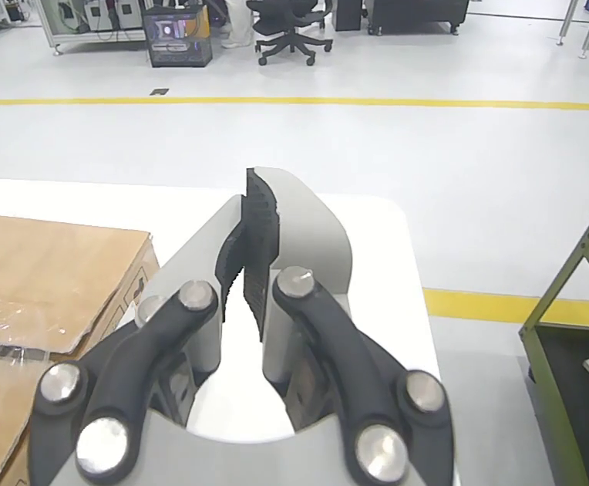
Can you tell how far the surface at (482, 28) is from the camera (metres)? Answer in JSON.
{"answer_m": 3.071}
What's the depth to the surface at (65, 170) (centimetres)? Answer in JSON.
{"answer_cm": 165.9}
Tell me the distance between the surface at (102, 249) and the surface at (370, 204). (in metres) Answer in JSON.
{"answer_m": 0.391}
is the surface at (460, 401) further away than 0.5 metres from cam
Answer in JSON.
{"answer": true}
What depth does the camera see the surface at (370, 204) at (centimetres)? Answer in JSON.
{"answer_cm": 56.2}
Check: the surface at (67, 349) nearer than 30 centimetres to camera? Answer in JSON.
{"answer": true}
